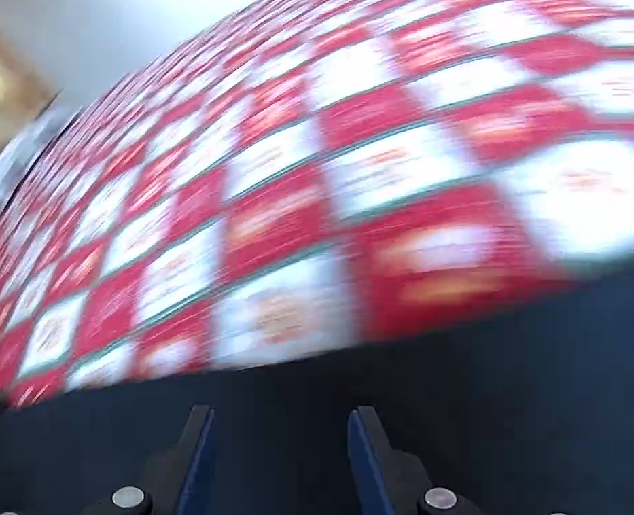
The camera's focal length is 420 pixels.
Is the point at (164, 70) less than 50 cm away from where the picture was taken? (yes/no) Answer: no
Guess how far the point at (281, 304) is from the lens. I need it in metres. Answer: 0.25
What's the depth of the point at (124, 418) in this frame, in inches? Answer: 9
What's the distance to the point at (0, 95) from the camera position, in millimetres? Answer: 1429
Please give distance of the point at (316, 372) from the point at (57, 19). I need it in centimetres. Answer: 261
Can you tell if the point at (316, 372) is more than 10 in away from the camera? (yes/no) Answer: no
